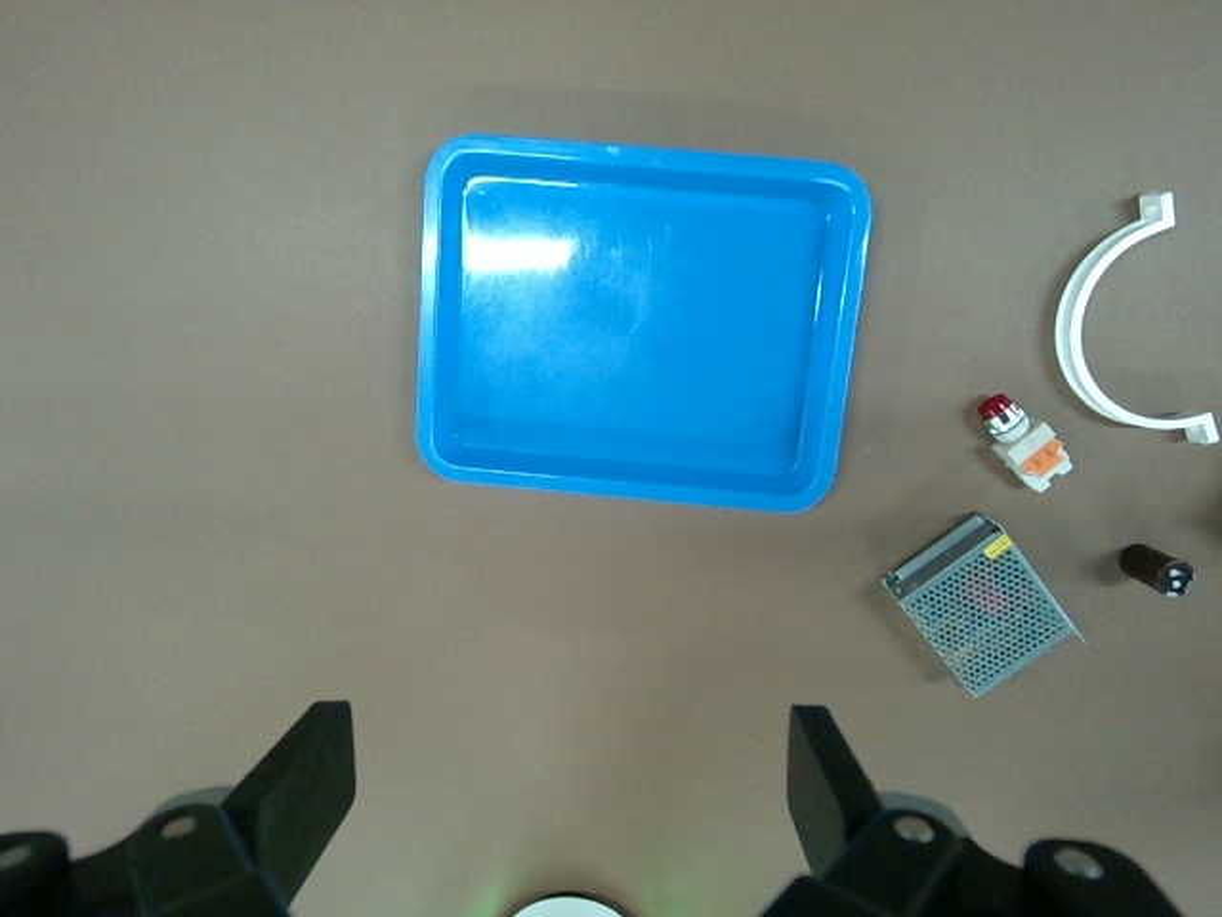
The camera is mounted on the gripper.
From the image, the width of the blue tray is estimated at 33.0 centimetres.
